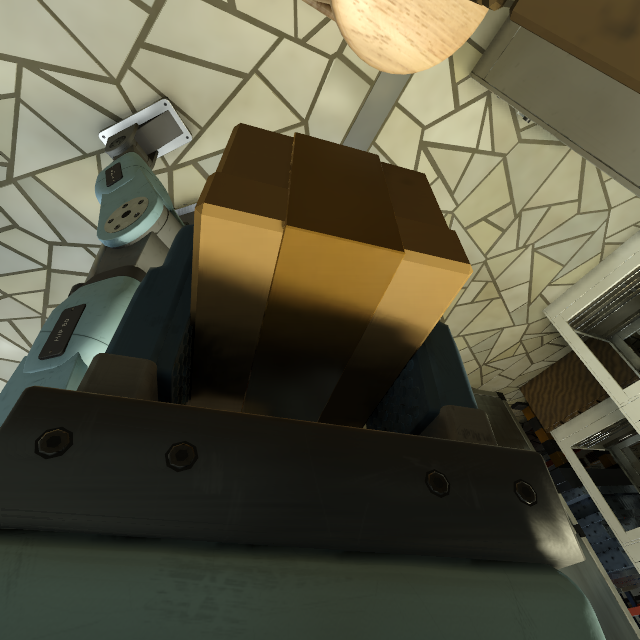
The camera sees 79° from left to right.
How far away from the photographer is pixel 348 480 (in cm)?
6.3

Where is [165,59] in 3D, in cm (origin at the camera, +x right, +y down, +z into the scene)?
(-39.6, -66.8, 98.6)

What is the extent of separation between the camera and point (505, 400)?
2793 millimetres

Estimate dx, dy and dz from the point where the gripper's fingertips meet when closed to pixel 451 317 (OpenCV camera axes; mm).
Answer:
(705, -4, 1906)

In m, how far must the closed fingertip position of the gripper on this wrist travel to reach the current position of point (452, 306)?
1.963

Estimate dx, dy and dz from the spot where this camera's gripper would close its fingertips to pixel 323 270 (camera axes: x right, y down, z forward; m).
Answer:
(0.008, -0.001, -0.053)

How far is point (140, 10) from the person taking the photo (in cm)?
90.7

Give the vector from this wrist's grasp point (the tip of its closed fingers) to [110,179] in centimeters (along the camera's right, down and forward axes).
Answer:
(-43.1, -28.5, 67.3)

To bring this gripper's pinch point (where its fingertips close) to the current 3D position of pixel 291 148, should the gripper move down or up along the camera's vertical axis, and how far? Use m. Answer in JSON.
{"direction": "up", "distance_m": 0.034}

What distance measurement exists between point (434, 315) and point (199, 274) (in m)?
0.052

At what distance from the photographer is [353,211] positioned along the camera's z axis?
0.264 ft

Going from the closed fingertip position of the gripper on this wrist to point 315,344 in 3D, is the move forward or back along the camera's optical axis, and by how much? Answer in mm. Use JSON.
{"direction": "back", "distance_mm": 37}

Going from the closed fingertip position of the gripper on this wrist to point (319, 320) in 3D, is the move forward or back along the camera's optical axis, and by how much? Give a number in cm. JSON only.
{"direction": "back", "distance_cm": 4.3}

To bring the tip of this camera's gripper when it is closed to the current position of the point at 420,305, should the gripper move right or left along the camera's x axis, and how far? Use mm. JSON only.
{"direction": "right", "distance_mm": 30}

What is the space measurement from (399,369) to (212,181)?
6.4cm

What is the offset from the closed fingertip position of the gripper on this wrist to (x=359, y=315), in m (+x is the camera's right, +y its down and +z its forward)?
(0.017, 0.008, -0.044)

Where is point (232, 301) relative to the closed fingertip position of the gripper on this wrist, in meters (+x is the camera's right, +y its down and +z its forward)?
(-0.011, 0.005, -0.047)

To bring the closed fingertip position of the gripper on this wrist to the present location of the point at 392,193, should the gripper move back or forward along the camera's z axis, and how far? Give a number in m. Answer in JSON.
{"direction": "back", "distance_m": 0.037}

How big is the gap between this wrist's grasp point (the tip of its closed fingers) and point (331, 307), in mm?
48

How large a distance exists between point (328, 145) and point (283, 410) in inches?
2.98
